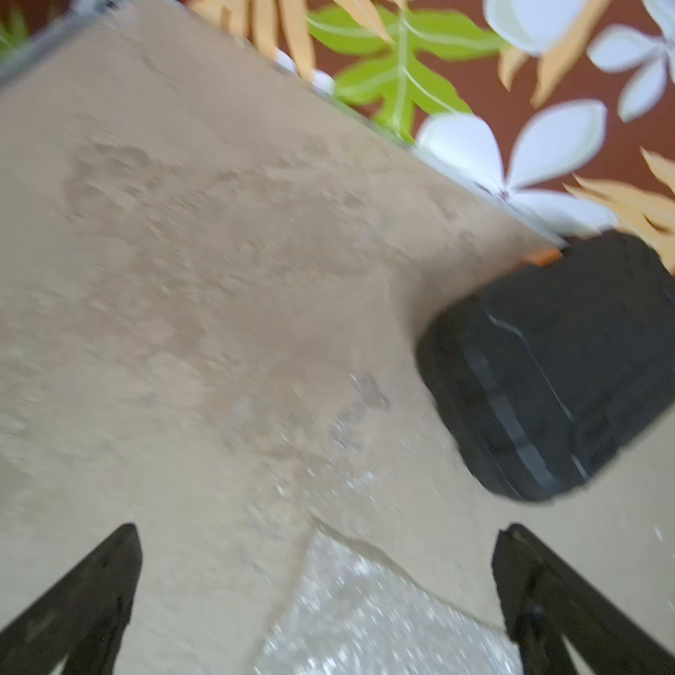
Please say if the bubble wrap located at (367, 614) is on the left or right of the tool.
right
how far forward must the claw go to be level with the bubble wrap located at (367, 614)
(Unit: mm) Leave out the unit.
73
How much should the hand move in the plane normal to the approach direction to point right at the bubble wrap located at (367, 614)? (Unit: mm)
right: 28, down: 163
